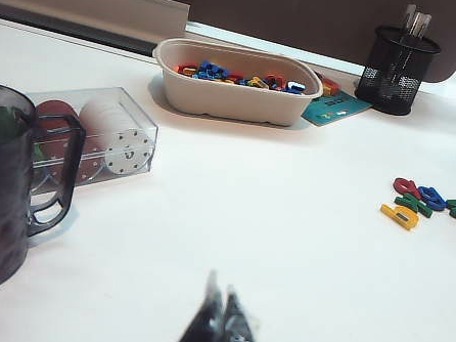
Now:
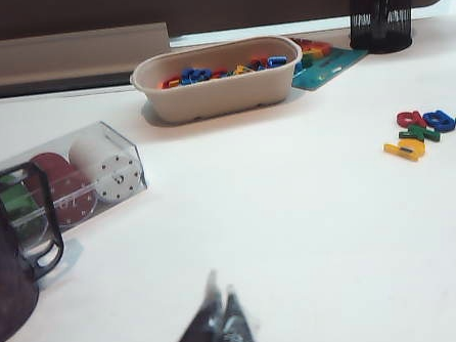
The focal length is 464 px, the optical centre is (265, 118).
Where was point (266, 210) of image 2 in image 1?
[266, 233]
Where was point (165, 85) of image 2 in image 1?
[180, 69]
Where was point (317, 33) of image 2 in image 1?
[326, 69]
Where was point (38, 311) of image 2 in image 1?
[24, 269]
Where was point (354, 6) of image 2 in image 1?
[371, 59]
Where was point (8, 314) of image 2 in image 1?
[0, 265]
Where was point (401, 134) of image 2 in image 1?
[397, 199]
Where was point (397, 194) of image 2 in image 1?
[389, 257]
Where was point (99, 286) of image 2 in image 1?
[93, 260]
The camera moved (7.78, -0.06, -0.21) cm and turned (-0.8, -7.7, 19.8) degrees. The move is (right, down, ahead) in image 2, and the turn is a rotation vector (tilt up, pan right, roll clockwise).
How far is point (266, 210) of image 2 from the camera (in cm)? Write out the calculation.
Same point in image 1: (266, 233)
Lens distortion: small
With the camera's turn undone = (266, 233) rotated by (0.8, 7.7, -19.8) degrees = (366, 210)
Parallax in x = 366 - 266 = 100 px
Pixels from centre = 366 - 265 = 101 px
Depth = (focal length * move right - pixels from centre * move ahead) / parallax = (464 * 7.78 - 101 * (-0.21)) / 100 = (3609.92 - (-21.21)) / 100 = 3631.13 / 100 = 36.3 cm
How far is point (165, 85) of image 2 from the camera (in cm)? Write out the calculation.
Same point in image 1: (180, 69)
Lens distortion: small
With the camera's turn undone = (180, 69) rotated by (0.8, 7.7, -19.8) degrees = (230, 84)
Parallax in x = 230 - 165 = 65 px
Pixels from centre = 230 - 265 = -35 px
Depth = (focal length * move right - pixels from centre * move ahead) / parallax = (464 * 7.78 - (-35) * (-0.21)) / 65 = (3609.92 - 7.35) / 65 = 3602.57 / 65 = 55.4 cm
